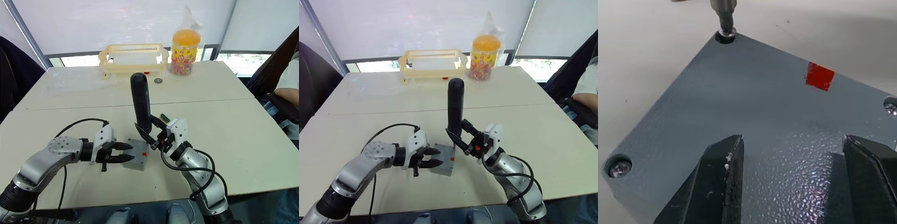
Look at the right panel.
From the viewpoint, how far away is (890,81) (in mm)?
178

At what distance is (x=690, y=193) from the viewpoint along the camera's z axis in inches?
2.73

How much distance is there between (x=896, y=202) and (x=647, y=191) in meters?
0.064

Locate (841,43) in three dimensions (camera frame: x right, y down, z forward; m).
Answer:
(0.053, -0.039, 0.193)

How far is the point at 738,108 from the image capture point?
0.114 metres

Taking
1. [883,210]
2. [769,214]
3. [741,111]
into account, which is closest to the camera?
[883,210]

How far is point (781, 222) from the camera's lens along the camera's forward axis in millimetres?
91

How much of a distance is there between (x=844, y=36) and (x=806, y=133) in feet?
0.349

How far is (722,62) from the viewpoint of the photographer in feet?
0.407

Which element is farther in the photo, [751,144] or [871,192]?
[751,144]

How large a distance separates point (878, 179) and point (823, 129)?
40 mm

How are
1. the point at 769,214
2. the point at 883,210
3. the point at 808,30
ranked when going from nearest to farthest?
1. the point at 883,210
2. the point at 769,214
3. the point at 808,30

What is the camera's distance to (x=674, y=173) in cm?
9.9

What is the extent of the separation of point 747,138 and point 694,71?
3.2 centimetres

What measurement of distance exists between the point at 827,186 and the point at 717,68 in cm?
5.6

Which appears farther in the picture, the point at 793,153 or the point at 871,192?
the point at 793,153

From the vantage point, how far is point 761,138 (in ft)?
0.353

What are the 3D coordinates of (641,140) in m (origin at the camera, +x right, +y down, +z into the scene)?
(-0.032, 0.009, 0.105)

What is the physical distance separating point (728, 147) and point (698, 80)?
0.039 meters

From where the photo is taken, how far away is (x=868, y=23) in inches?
8.02

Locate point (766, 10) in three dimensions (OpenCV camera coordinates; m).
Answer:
(0.011, -0.060, 0.206)

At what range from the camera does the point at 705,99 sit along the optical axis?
0.115 meters

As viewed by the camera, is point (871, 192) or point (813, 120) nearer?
point (871, 192)
